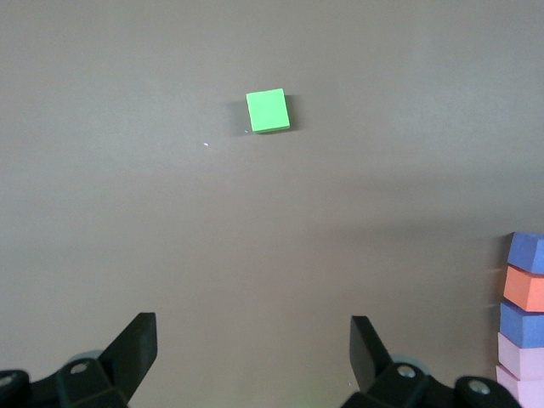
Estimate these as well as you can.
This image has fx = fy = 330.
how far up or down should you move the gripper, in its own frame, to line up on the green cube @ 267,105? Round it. up: 8 inches
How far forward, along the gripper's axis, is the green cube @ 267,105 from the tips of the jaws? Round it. 15 inches
